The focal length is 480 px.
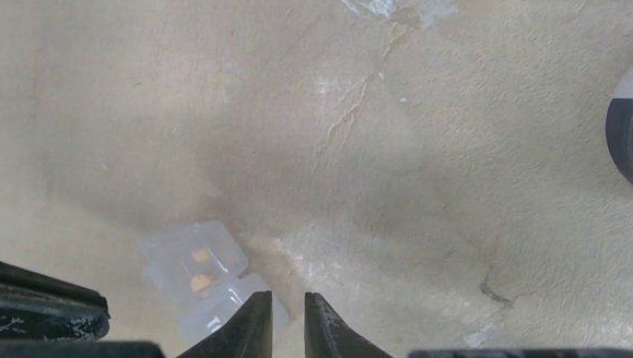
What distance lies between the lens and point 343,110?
18.2 centimetres

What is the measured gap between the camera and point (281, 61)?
188 millimetres

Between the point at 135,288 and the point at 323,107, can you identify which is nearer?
the point at 323,107

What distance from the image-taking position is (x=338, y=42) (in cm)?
17.9

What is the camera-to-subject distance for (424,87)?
170mm

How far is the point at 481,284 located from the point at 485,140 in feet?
0.171

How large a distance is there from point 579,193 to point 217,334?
125 mm

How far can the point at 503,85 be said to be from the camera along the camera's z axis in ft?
0.528

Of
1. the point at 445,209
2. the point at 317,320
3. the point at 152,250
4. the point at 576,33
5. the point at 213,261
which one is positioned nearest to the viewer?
the point at 317,320

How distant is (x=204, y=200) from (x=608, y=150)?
0.155 meters

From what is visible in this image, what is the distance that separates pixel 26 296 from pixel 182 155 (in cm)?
8.7

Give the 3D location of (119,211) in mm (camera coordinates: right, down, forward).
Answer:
(-99, 16, 232)

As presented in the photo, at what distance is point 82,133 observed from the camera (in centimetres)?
23.3

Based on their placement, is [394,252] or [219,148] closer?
[394,252]

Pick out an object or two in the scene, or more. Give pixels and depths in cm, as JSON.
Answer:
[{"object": "container", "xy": [187, 253], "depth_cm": 20.5}]

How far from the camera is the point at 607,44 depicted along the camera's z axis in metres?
0.149

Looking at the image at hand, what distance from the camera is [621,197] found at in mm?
154

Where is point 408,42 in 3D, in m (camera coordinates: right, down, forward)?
(0.032, -0.049, 0.170)
